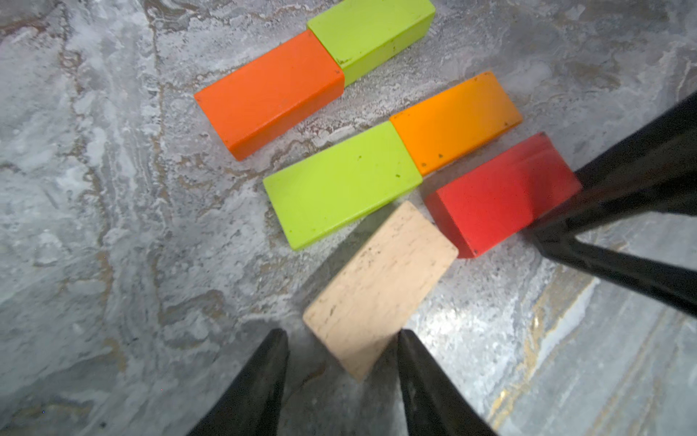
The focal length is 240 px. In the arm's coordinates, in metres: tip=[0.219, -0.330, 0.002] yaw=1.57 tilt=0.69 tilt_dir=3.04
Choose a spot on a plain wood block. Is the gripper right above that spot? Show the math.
Plain wood block: pixel (380, 287)
Spot straight below the gripper: (343, 343)
Gap right in the picture: about 0.011 m
Gap up in the picture: about 0.020 m
Picture right, in the arm's axes = (cos(yaw), sin(yaw)) = (cos(1.57), sin(1.57)) = (0.001, 1.000)
Picture up, in the arm's axes = (-sin(yaw), cos(yaw)) = (-1.000, 0.001)
Move = gap right * picture right + gap up * picture up = 0.011 * (0.001, 1.000) + 0.020 * (-1.000, 0.001) = (-0.020, 0.011) m
Target = tip + move = (0.219, -0.330) + (-0.020, 0.011) = (0.199, -0.319) m
Distance to move = sqrt((-0.020)^2 + 0.011^2) = 0.023 m
Lined up (within 0.02 m)? 0.023 >= 0.02, so no
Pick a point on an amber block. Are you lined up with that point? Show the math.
Amber block: pixel (456, 120)
Spot straight below the gripper: (343, 343)
Gap right in the picture: about 0.046 m
Gap up in the picture: about 0.081 m
Picture right, in the arm's axes = (cos(yaw), sin(yaw)) = (cos(1.57), sin(1.57)) = (0.001, 1.000)
Picture up, in the arm's axes = (-sin(yaw), cos(yaw)) = (-1.000, 0.001)
Move = gap right * picture right + gap up * picture up = 0.046 * (0.001, 1.000) + 0.081 * (-1.000, 0.001) = (-0.081, 0.046) m
Target = tip + move = (0.219, -0.330) + (-0.081, 0.046) = (0.138, -0.284) m
Distance to move = sqrt((-0.081)^2 + 0.046^2) = 0.093 m
Lined up (within 0.02 m)? 0.093 >= 0.02, so no
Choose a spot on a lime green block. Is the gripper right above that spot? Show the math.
Lime green block: pixel (340, 180)
Spot straight below the gripper: (343, 343)
Gap right in the picture: about -0.002 m
Gap up in the picture: about 0.056 m
Picture right, in the arm's axes = (cos(yaw), sin(yaw)) = (cos(1.57), sin(1.57)) = (0.001, 1.000)
Picture up, in the arm's axes = (-sin(yaw), cos(yaw)) = (-1.000, 0.001)
Move = gap right * picture right + gap up * picture up = -0.002 * (0.001, 1.000) + 0.056 * (-1.000, 0.001) = (-0.056, -0.002) m
Target = tip + move = (0.219, -0.330) + (-0.056, -0.002) = (0.163, -0.332) m
Distance to move = sqrt((-0.056)^2 + (-0.002)^2) = 0.056 m
Lined up (within 0.02 m)? 0.056 >= 0.02, so no
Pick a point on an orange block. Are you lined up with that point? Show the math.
Orange block: pixel (271, 93)
Spot straight below the gripper: (343, 343)
Gap right in the picture: about -0.029 m
Gap up in the picture: about 0.090 m
Picture right, in the arm's axes = (cos(yaw), sin(yaw)) = (cos(1.57), sin(1.57)) = (0.001, 1.000)
Picture up, in the arm's axes = (-sin(yaw), cos(yaw)) = (-1.000, 0.001)
Move = gap right * picture right + gap up * picture up = -0.029 * (0.001, 1.000) + 0.090 * (-1.000, 0.001) = (-0.090, -0.029) m
Target = tip + move = (0.219, -0.330) + (-0.090, -0.029) = (0.129, -0.359) m
Distance to move = sqrt((-0.090)^2 + (-0.029)^2) = 0.095 m
Lined up (within 0.02 m)? 0.095 >= 0.02, so no
